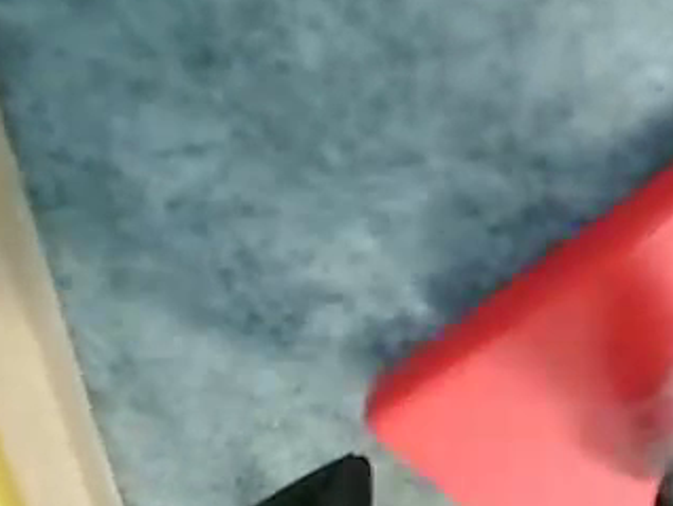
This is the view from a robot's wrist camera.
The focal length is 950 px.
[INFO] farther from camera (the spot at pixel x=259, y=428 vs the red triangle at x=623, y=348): spot at pixel x=259, y=428
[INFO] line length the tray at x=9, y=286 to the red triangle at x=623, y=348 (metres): 0.08
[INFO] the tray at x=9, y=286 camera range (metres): 0.12
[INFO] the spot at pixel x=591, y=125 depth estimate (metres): 0.11
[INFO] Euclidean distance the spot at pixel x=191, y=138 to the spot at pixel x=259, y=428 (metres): 0.04
